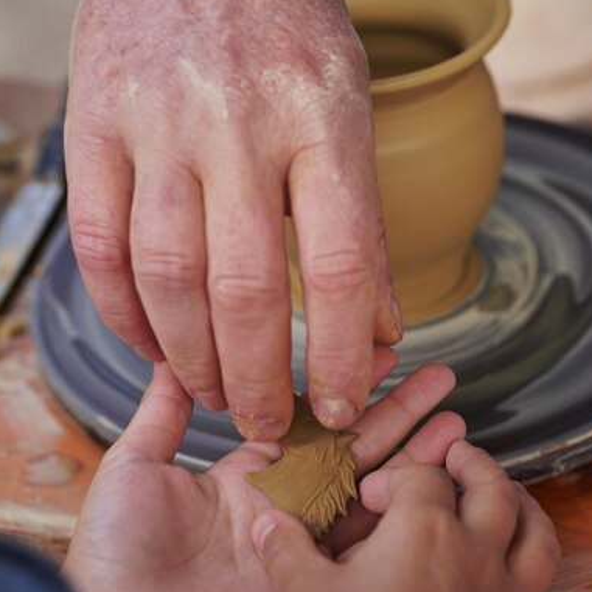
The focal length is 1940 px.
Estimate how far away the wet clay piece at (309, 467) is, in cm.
53.4
